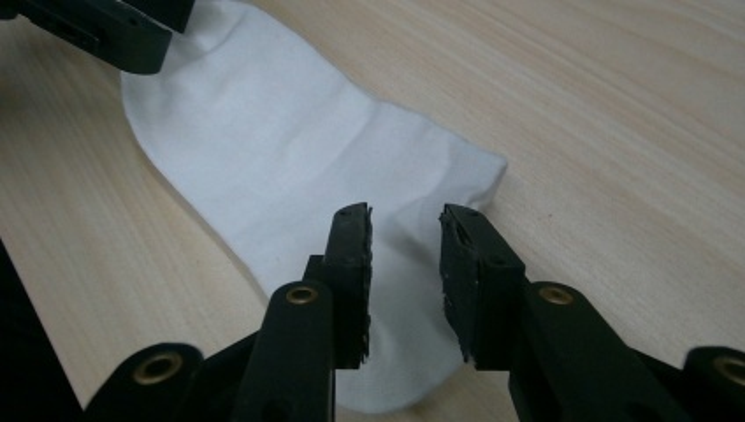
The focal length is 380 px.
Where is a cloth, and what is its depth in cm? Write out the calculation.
Location: (278, 146)
Edge pixels: (238, 256), (418, 115)
Span in pixels = √((418 - 238)² + (256 - 115)²) = 229 px
Real span ≈ 8.6 cm
Depth = focal length · real span / span in pixels = 380 · 8.6 / 229 = 14.3 cm
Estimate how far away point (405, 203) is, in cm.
12.1
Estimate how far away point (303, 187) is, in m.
0.143
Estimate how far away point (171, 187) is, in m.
0.159
